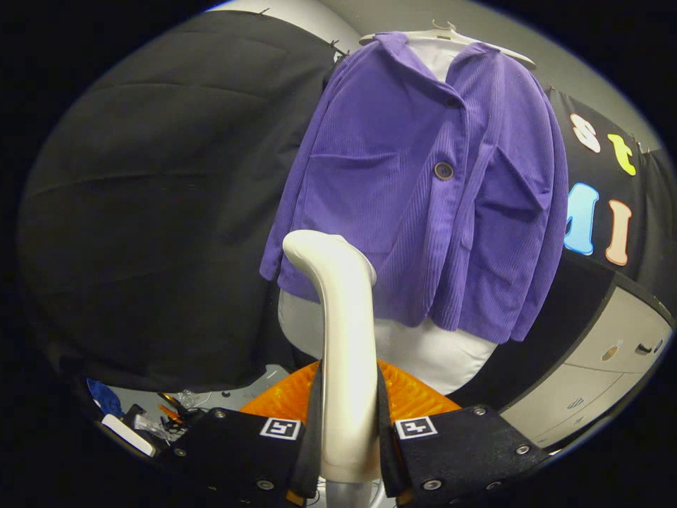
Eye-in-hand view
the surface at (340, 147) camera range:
29 cm.
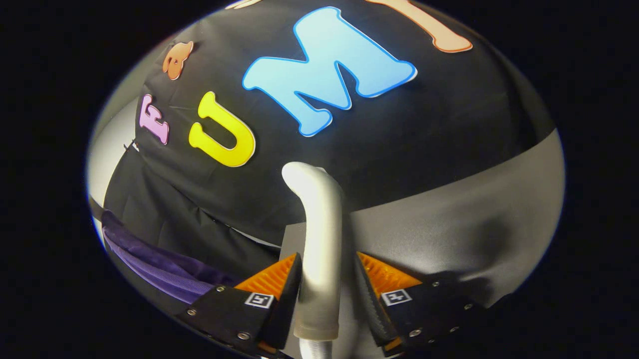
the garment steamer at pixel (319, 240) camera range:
13 cm.
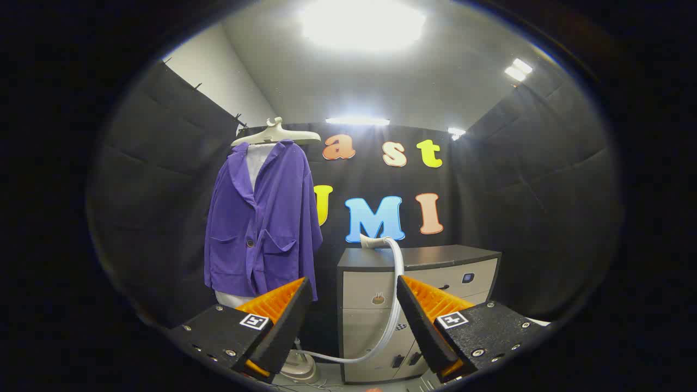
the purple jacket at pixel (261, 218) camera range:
46 cm.
